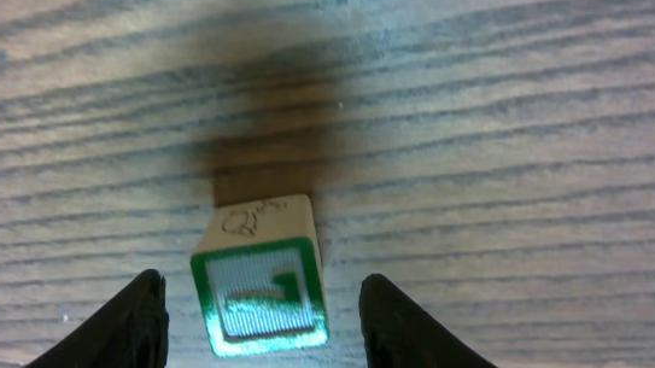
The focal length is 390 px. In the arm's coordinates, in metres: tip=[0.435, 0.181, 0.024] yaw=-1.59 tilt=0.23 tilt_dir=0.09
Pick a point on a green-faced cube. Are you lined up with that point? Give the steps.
Green-faced cube: pixel (256, 264)
Spot straight below the gripper: (271, 292)
Error right in the image ≈ -0.003 m
Error up in the image ≈ 0.009 m
Image right, in the arm's axes = (cos(yaw), sin(yaw)) = (cos(-1.59), sin(-1.59)) = (-0.019, -1.000)
Image up, in the arm's axes = (-sin(yaw), cos(yaw)) = (1.000, -0.019)
Move = error right * image right + error up * image up = -0.003 * (-0.019, -1.000) + 0.009 * (1.000, -0.019) = (0.009, 0.003) m
Target = tip + move = (0.435, 0.181) + (0.009, 0.003) = (0.444, 0.184) m
Distance to move = sqrt(0.009^2 + 0.003^2) = 0.009 m
Lined up (within 0.02 m)? 0.009 < 0.02, so yes
